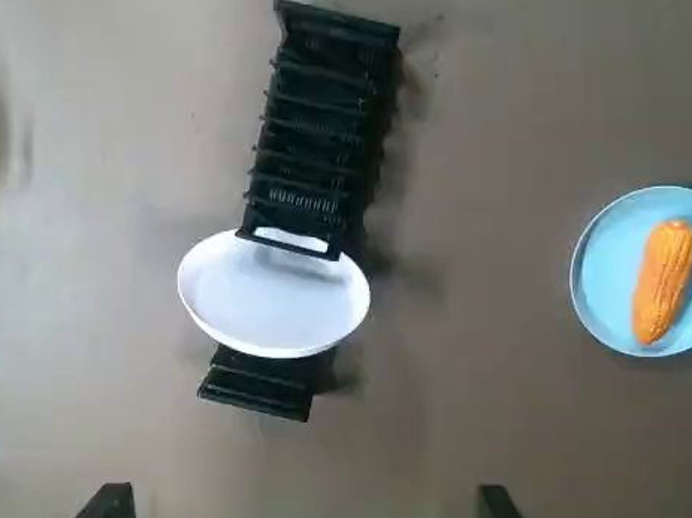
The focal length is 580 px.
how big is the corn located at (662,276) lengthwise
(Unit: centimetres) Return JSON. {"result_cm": 13}
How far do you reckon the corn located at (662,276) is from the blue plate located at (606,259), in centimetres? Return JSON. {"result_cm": 6}
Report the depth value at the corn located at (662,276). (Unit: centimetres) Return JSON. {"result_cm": 59}
